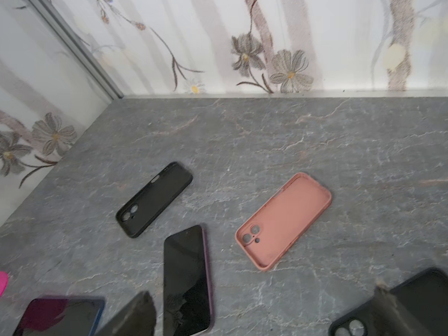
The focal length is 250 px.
The black phone case located at (157, 195), when compared with the pink phone case located at (289, 212) in the photo, sits on the left.
The black phone case located at (157, 195) is the target; the vertical direction the purple-edged phone located at (187, 284) needs to travel in the image is up.
Along the image's vertical axis, the purple-edged phone located at (187, 284) is displaced from the pink phone case located at (289, 212) in this direction: down.
To reach the pink phone case located at (289, 212), the purple-edged phone located at (187, 284) would have to move horizontally in the image, toward the right.
